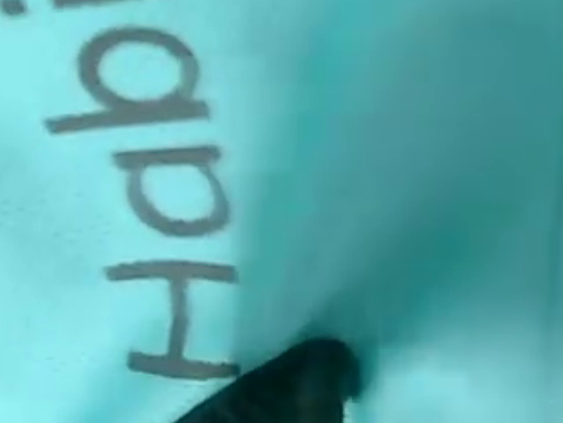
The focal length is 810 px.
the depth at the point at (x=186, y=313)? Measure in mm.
Depth: 117 millimeters.
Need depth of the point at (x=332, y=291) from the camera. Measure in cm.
The depth is 11.2 centimeters.
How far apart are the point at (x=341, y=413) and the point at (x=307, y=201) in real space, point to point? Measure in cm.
3.2 centimeters or so.
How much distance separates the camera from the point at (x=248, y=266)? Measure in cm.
It's about 11.2 centimeters away.
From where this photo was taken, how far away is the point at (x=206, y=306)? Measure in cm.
The point at (x=206, y=306) sits about 11.6 centimeters away.
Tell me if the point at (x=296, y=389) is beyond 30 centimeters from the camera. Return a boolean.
False
